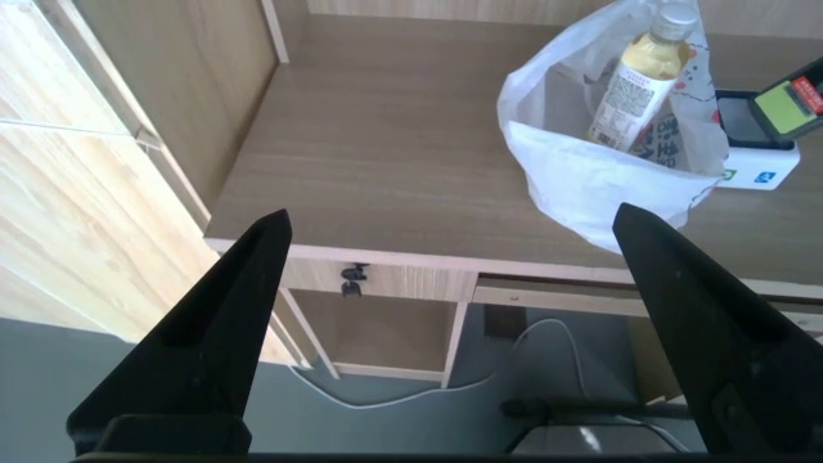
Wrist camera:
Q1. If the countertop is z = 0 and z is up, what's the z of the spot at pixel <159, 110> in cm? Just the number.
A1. 11.3

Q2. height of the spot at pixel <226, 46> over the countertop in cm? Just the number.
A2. 9.1

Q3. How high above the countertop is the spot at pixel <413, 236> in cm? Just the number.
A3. 0.0

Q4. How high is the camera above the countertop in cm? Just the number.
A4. 40.0

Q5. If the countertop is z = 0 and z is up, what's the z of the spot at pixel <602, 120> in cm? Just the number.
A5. 4.6

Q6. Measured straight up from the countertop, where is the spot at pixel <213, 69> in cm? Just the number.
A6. 8.8

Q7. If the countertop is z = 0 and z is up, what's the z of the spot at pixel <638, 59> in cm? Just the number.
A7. 13.1

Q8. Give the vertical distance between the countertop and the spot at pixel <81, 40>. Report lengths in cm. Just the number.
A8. 20.2

